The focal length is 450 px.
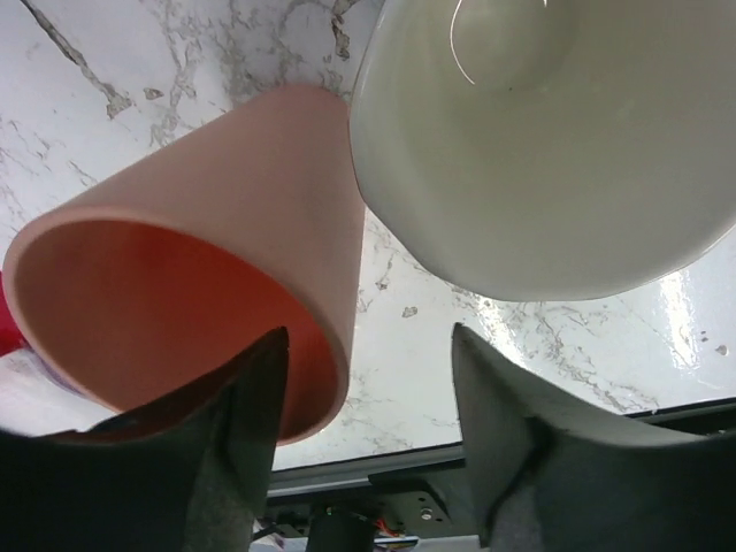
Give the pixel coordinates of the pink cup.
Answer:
(196, 230)

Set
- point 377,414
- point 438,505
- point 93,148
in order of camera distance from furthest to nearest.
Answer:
point 438,505 > point 377,414 > point 93,148

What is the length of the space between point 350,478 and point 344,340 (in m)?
0.343

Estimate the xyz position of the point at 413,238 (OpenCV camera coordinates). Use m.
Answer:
(0.009, -0.009, 0.104)

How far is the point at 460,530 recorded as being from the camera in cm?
44.0

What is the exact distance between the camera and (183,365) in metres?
0.152

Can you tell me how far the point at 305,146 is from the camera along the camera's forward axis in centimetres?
14.0

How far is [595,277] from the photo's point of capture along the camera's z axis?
4.12 inches

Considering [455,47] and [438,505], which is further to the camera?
[438,505]

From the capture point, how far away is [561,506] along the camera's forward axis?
0.203 feet

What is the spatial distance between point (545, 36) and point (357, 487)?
0.382 meters

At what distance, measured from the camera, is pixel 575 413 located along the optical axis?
76 millimetres

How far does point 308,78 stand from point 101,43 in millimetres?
92

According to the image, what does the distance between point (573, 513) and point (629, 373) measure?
256 millimetres

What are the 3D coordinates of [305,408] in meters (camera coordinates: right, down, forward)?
(-0.021, 0.039, 0.134)

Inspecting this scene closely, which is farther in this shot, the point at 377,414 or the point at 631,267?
the point at 377,414

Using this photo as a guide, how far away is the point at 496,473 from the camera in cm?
9.2

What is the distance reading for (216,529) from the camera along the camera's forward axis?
8.0cm

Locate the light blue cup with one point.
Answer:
(541, 138)
